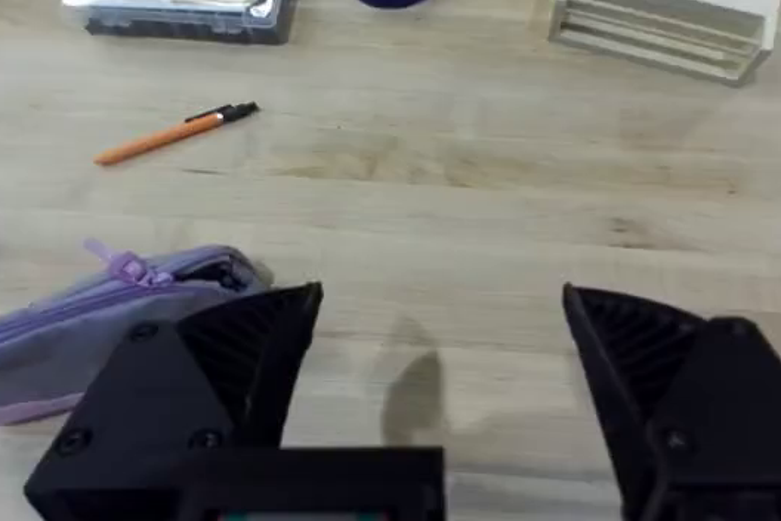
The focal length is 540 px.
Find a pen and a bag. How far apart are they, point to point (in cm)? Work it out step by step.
Pen: pixel (176, 132), depth ≈ 47.9 cm
Bag: pixel (98, 336), depth ≈ 34.5 cm
Offset in the image plane ≈ 16.0 cm
Depth offset = 47.9 - 34.5 = 13.4 cm
Straight-line distance = √(offset in the image plane² + depth offset²) = √(16.0² + 13.4²) = 20.9 cm
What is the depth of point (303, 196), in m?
0.467
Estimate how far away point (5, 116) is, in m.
0.495
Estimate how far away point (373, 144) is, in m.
0.482
